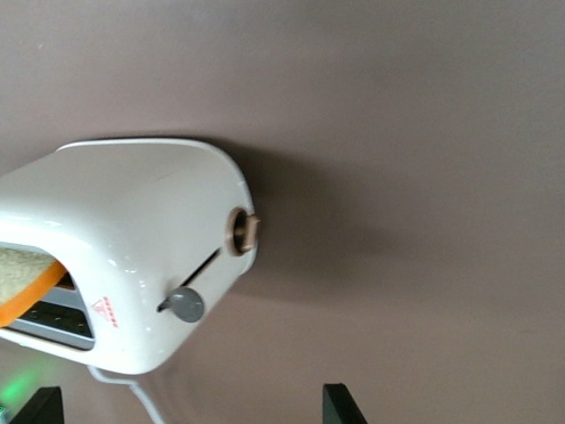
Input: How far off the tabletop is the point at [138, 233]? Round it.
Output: The point at [138, 233] is 13 cm above the tabletop.
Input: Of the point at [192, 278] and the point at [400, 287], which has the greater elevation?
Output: The one that's higher is the point at [192, 278].
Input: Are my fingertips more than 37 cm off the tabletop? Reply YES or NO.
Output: NO
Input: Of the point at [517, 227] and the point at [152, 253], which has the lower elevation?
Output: The one that's lower is the point at [517, 227].
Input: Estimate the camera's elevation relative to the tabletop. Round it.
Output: The camera is 32 cm above the tabletop.
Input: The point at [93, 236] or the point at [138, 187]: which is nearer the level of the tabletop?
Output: The one that's lower is the point at [138, 187].
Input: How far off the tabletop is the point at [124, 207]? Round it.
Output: Relative to the tabletop, the height of the point at [124, 207] is 13 cm.
